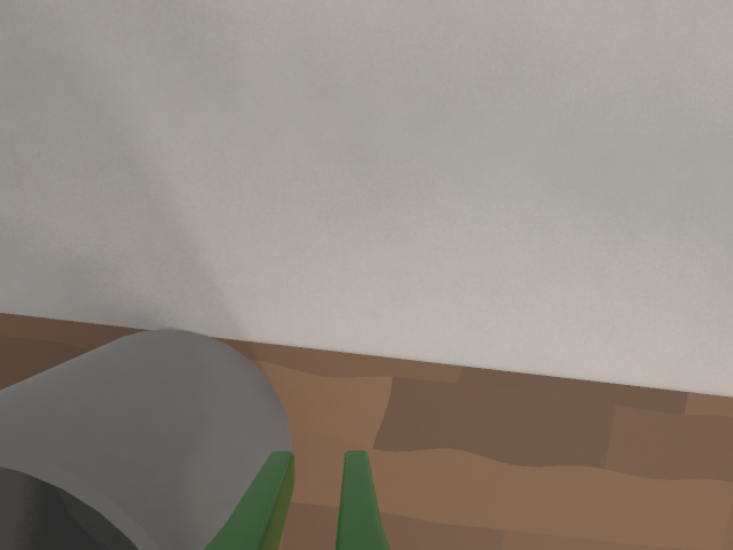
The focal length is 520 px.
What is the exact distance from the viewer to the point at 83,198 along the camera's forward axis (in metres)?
0.184

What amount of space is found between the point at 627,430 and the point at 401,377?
84 millimetres

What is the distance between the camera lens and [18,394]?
113 millimetres

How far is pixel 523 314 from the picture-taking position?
0.187 meters

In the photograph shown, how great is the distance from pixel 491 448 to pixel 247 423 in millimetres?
92

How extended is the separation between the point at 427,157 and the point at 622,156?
6.8cm

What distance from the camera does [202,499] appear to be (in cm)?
10.9

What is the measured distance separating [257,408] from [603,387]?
0.401 ft

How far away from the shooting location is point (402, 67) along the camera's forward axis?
0.180 meters

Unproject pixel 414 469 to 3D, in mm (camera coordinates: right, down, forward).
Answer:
(17, 71, 191)

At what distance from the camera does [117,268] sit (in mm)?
186

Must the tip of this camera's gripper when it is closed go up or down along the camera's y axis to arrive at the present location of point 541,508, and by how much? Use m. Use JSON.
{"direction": "down", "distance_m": 0.046}

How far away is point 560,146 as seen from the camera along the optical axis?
18.2 centimetres

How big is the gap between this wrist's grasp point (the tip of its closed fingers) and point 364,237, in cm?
9.5

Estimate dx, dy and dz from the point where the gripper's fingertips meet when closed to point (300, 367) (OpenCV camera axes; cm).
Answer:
(-1.4, -0.6, 8.1)

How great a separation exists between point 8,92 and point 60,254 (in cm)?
5.8

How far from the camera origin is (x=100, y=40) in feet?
0.588

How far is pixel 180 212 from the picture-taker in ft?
0.605

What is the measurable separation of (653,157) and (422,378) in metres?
0.112

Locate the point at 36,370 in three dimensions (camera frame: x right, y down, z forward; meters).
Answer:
(-0.119, 0.034, 0.188)

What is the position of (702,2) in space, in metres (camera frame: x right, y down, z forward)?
(0.115, -0.093, 0.178)
